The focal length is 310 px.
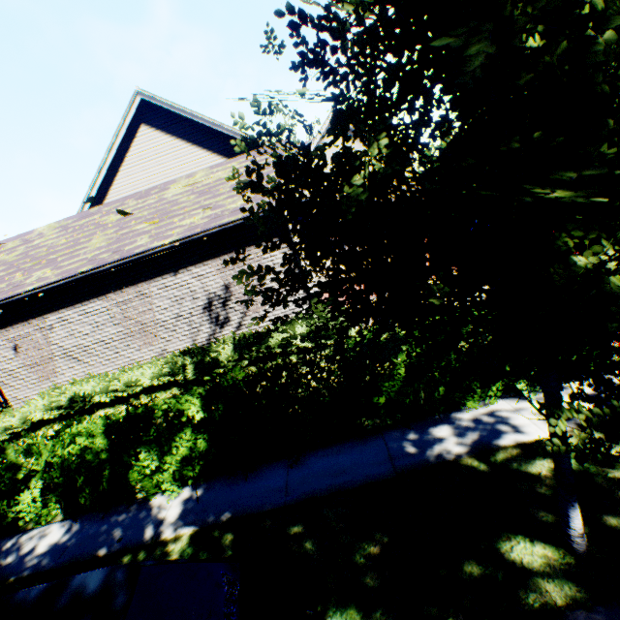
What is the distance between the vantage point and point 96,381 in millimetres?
8984

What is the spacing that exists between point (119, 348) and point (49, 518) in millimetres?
4458

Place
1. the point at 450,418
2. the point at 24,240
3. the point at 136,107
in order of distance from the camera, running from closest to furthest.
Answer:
1. the point at 450,418
2. the point at 24,240
3. the point at 136,107

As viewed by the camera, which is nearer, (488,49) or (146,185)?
(488,49)

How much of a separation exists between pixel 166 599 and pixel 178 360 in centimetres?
690

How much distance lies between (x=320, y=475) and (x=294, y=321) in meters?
4.14

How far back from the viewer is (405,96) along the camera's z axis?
5.76ft

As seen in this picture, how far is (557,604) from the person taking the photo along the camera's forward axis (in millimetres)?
2705

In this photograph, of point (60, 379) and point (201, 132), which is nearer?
point (60, 379)

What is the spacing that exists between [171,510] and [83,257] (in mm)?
7590

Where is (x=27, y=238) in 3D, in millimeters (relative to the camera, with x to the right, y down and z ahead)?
(-9970, -2514, 10945)

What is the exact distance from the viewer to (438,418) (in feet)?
18.2

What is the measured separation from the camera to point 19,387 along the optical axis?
9.68 metres

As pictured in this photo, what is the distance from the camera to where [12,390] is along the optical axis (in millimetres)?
9703

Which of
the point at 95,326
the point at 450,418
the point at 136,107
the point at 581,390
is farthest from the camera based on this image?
the point at 136,107

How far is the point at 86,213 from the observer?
11008mm

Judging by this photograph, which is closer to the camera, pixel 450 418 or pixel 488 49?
pixel 488 49

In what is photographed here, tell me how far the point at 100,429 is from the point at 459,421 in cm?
642

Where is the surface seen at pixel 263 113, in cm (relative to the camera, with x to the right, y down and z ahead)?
(-37, -154, 244)

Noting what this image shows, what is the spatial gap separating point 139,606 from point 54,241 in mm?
11618

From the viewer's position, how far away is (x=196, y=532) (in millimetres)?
4777

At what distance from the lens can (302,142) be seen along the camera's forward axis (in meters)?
2.54

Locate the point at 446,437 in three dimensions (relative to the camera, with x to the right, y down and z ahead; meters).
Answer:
(2.22, 2.07, 5.05)
